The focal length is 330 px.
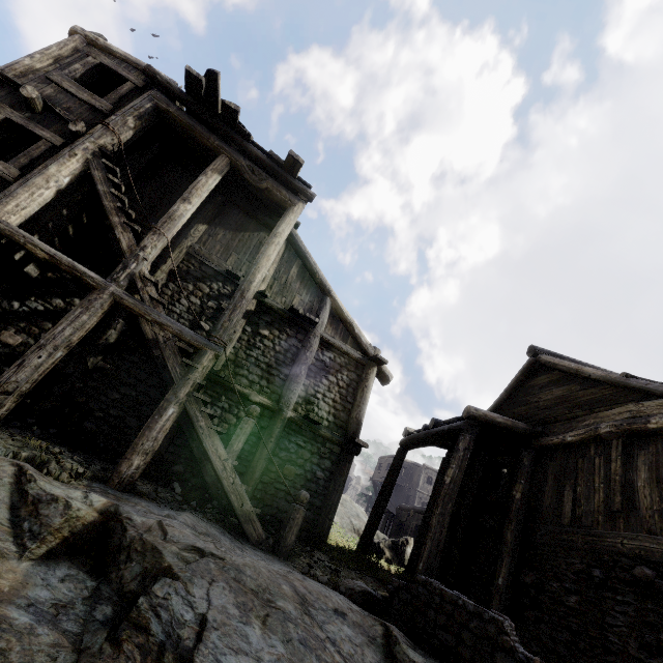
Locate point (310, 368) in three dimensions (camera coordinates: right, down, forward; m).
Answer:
(-0.69, 1.19, 10.71)

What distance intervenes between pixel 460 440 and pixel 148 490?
26.1ft

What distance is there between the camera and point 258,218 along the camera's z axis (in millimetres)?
11391

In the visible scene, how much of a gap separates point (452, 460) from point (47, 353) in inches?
382

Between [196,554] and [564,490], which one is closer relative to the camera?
[196,554]

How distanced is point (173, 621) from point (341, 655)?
6.88 ft

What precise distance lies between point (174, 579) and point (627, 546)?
8011mm

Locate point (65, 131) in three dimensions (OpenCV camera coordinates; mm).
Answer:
(-6046, -4561, 7543)

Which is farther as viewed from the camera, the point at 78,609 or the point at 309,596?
the point at 309,596

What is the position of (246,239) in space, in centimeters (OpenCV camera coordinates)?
(-285, -306, 1105)

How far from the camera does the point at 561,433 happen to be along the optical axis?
9.27 m

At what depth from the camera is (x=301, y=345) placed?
1078 centimetres

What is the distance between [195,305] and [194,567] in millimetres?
6850

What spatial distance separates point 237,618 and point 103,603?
64.2 inches

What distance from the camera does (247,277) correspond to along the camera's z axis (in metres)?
8.28

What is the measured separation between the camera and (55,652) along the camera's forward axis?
330 centimetres

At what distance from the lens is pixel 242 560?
4.92 m

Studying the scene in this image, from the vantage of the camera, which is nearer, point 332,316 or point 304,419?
point 304,419

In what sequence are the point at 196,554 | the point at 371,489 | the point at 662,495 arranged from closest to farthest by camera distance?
the point at 196,554 < the point at 662,495 < the point at 371,489

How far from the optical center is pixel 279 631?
4.04 metres

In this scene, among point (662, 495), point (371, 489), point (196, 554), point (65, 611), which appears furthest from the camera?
point (371, 489)

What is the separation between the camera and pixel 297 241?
1178 cm

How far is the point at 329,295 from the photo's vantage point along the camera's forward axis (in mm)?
11797
